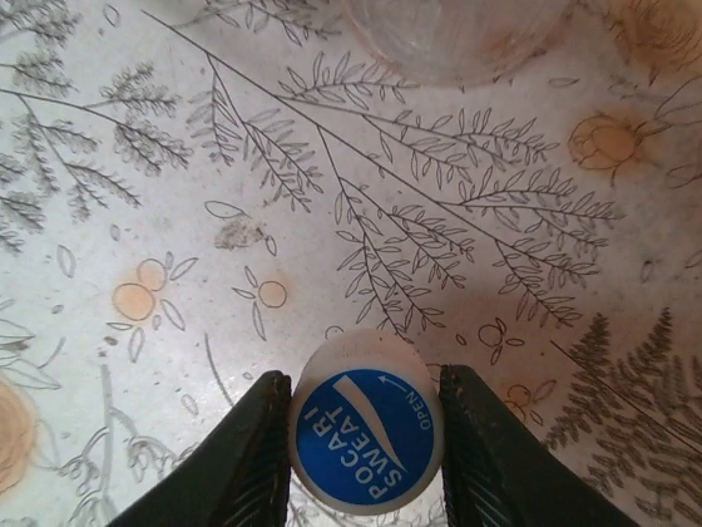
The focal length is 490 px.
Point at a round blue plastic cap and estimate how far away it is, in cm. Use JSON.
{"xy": [364, 442], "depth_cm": 8.5}
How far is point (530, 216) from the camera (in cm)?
14.2
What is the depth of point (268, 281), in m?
0.14
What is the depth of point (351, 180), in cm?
14.4
